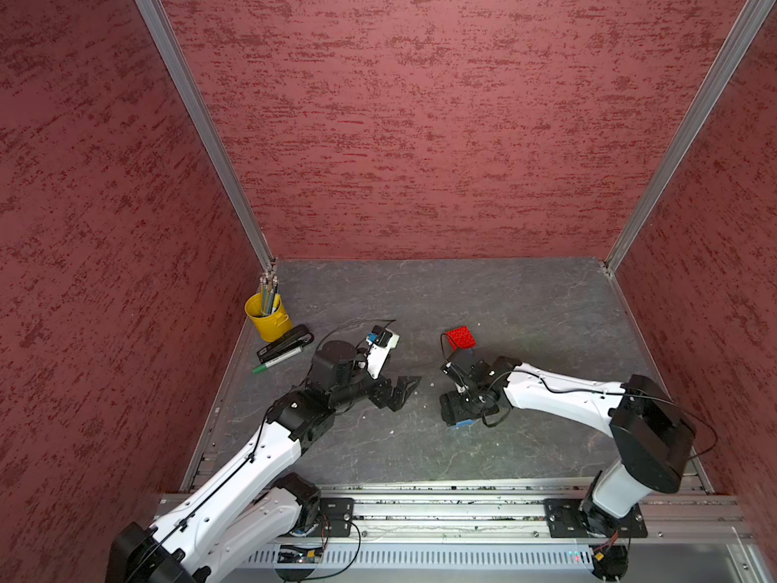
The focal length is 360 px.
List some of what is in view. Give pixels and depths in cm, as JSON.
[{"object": "aluminium front rail frame", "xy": [531, 537], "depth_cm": 75.2}, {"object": "pencils in cup", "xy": [270, 295], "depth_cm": 95.6}, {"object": "yellow pencil cup", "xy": [271, 327], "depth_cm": 98.2}]
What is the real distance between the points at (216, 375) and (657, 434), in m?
1.006
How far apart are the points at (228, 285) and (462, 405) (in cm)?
74.4
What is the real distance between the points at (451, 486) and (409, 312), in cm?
49.3
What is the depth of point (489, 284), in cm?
118.9
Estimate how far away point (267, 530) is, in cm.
57.1
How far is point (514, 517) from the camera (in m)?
0.770
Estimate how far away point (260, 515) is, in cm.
57.6
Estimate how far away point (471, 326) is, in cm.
107.3
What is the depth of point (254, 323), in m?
0.982
